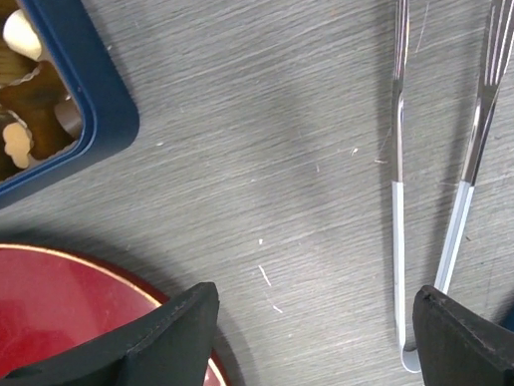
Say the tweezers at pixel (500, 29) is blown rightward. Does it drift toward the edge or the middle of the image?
the edge
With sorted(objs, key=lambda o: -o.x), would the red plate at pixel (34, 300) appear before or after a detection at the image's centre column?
after
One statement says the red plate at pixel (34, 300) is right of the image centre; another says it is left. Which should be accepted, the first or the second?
the second
